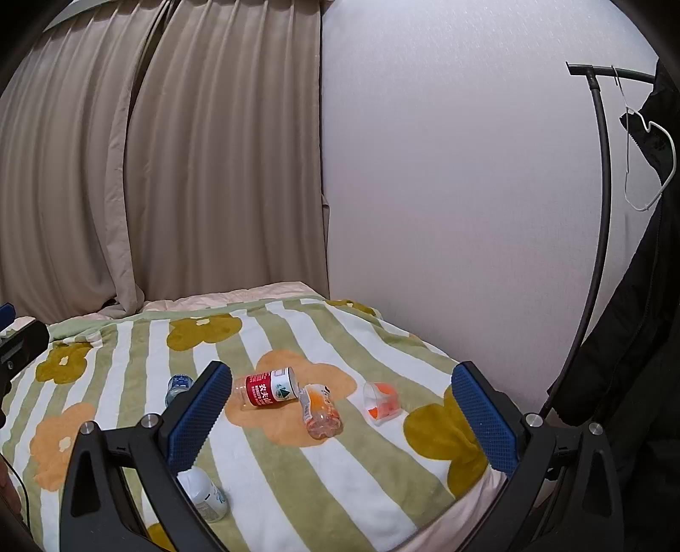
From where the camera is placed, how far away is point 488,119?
49.3 cm

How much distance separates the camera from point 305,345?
2.103 ft

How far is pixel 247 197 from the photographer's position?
1.131 metres

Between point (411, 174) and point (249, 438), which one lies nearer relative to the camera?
point (249, 438)

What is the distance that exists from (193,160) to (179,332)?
808mm

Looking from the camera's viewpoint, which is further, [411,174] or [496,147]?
[411,174]

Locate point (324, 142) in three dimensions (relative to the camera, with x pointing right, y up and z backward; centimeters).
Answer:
(-7.9, 75.6, -120.1)

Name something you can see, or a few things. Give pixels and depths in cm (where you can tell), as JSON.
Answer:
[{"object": "red-label cup", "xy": [268, 389], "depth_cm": 44.3}, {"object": "blue cup", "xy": [179, 387]}, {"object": "black coat rack", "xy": [605, 212]}, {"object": "white cup", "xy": [204, 495]}, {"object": "orange label", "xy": [383, 401], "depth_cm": 42.9}, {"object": "orange-label cup", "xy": [321, 410], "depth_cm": 38.5}]

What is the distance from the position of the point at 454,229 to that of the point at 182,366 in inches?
31.84

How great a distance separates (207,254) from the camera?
110.4cm

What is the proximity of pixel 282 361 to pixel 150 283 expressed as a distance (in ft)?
2.819

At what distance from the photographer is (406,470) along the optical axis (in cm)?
30.9

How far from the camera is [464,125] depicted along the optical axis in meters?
0.561

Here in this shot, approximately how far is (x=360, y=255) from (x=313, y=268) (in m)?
0.344

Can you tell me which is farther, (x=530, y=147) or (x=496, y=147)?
(x=496, y=147)

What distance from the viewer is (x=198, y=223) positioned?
3.453ft

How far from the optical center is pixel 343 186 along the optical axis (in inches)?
44.13

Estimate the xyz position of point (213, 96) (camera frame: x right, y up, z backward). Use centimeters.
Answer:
(-60.9, 93.1, -90.5)
